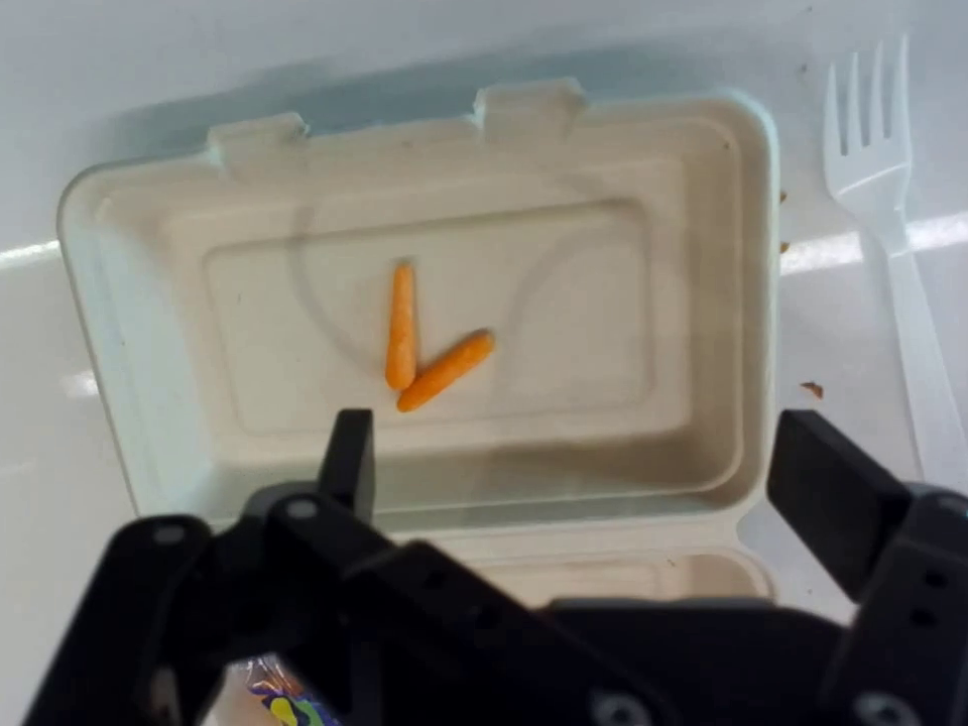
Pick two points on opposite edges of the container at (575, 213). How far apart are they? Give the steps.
True span ≈ 22.5 cm
Opposite edges: (88, 338), (773, 338)
Span in pixels = 773 - 88 = 685 px
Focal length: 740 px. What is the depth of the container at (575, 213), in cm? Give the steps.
Distance = focal length * true span / span in pixels = 740 * 22.5 / 685 = 24.3 cm
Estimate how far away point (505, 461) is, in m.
0.290
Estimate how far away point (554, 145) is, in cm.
24.0
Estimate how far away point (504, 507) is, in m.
0.279
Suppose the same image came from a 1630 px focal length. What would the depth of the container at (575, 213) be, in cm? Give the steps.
Distance = focal length * true span / span in pixels = 1630 * 22.5 / 685 = 53.5 cm
